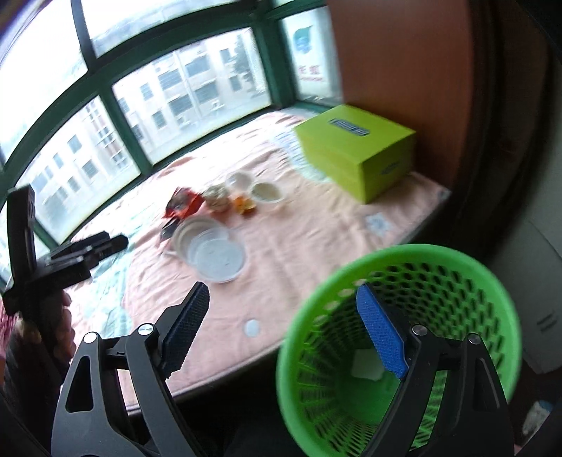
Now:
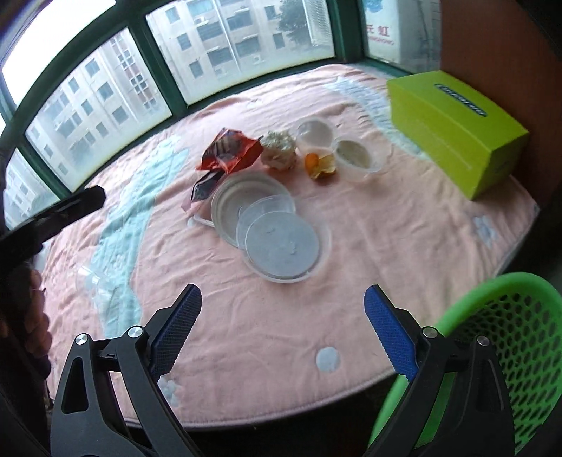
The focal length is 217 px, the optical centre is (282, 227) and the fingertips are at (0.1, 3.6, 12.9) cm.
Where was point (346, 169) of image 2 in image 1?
[259, 204]
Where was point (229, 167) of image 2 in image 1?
[183, 214]
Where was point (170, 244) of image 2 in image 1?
[149, 273]
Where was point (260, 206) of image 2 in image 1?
[203, 237]
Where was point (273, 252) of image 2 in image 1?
[213, 264]
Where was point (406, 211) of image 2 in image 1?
[305, 224]
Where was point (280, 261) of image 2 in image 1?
[218, 269]
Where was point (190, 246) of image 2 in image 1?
[163, 272]
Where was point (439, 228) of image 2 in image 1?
[331, 231]
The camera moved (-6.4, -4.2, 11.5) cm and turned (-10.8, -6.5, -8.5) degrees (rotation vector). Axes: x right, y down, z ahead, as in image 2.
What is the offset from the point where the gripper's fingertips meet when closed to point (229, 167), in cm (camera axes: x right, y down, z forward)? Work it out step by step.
In image 1: (183, 214)
Lens distortion: too large to triangulate
Depth by eye: about 24.6 cm
Right of the camera: about -6.3 cm
Down from the camera: about -7.1 cm
From the fingertips = (right, down, depth) - fingertips = (-6.3, -7.1, 24.6) - (0.1, 3.6, 12.9) = (-6.4, -10.7, 11.7) cm
Would closing now pinch that exact spot? no
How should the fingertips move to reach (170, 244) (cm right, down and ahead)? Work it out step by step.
In image 1: (149, 273)
Lens distortion: too large to triangulate
Depth by eye: about 28.4 cm
Right of the camera: about -16.3 cm
Down from the camera: about 2.5 cm
From the fingertips = (right, down, depth) - fingertips = (-16.3, 2.5, 28.4) - (0.1, 3.6, 12.9) = (-16.4, -1.1, 15.5) cm
Would closing now pinch that exact spot? no
